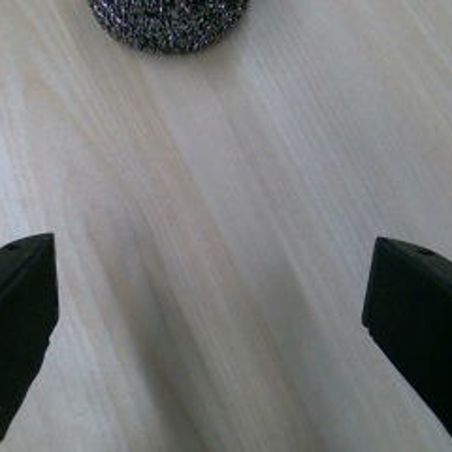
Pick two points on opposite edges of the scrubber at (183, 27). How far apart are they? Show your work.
Actual size ≈ 4.3 cm
Edges: (102, 27), (230, 27)
Size in the image = 230 - 102 = 128 px
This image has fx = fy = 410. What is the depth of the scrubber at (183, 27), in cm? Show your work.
Depth = focal length × actual size / size in the image = 410 × 4.3 / 128 = 13.8 cm
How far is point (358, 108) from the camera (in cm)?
13.6
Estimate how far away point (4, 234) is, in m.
0.14
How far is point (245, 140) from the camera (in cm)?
13.7
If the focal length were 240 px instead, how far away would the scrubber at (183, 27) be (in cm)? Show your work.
Depth = focal length × actual size / size in the image = 240 × 4.3 / 128 = 8.1 cm
